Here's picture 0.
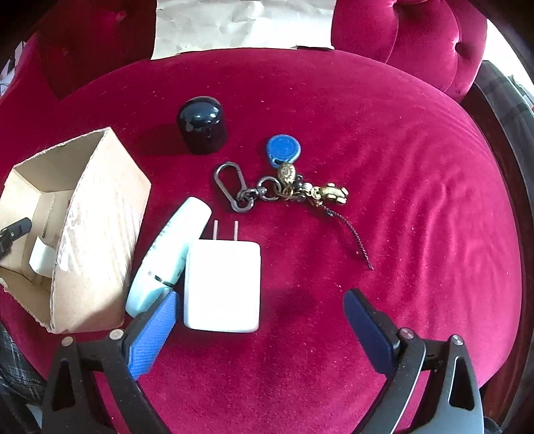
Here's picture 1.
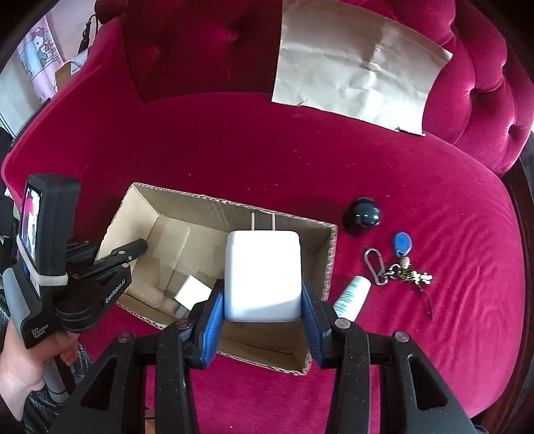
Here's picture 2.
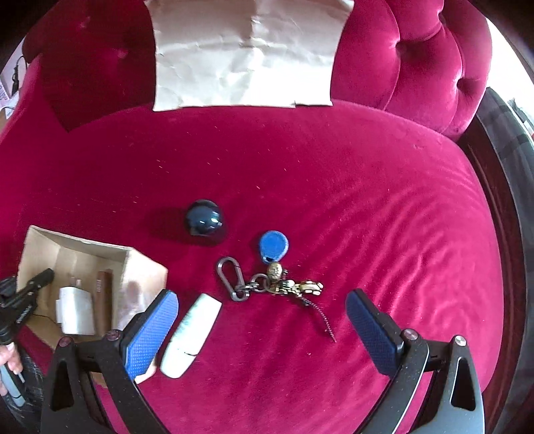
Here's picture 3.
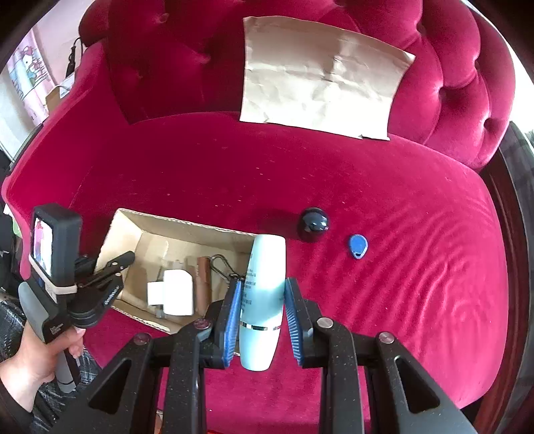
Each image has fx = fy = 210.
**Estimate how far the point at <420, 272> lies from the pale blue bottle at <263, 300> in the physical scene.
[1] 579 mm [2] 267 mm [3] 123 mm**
[2] 267 mm

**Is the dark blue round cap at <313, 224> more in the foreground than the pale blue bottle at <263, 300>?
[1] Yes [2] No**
[2] No

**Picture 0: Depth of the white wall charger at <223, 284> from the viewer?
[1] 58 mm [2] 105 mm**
[2] 105 mm

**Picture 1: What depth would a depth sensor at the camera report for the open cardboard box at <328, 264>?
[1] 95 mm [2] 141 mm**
[2] 141 mm

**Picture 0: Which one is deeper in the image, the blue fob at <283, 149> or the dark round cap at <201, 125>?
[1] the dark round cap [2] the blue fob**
[2] the blue fob

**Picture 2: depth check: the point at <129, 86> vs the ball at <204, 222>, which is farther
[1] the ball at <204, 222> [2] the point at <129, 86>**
[2] the point at <129, 86>

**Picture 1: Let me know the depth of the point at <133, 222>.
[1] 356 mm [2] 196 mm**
[2] 196 mm

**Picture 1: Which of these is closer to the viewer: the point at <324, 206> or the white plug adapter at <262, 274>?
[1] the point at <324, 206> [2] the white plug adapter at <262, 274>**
[2] the white plug adapter at <262, 274>

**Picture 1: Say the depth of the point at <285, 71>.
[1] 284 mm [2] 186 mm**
[1] 284 mm

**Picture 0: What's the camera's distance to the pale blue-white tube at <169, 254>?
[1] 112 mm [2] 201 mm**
[1] 112 mm

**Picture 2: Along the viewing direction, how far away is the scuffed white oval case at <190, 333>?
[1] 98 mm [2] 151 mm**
[2] 151 mm

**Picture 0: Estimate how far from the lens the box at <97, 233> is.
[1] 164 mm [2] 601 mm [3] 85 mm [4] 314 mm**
[3] 85 mm

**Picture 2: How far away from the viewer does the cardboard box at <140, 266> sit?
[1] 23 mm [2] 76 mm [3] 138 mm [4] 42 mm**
[3] 138 mm

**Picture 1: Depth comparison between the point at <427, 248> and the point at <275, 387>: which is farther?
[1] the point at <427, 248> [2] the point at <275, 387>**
[1] the point at <427, 248>

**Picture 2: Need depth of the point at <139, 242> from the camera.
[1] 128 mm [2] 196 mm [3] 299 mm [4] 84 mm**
[2] 196 mm

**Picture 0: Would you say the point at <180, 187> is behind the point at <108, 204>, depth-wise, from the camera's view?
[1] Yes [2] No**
[1] Yes

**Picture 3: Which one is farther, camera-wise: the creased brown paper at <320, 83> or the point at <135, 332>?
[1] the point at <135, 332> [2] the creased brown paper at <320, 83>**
[2] the creased brown paper at <320, 83>

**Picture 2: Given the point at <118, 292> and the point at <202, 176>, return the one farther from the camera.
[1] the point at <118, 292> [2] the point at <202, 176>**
[2] the point at <202, 176>

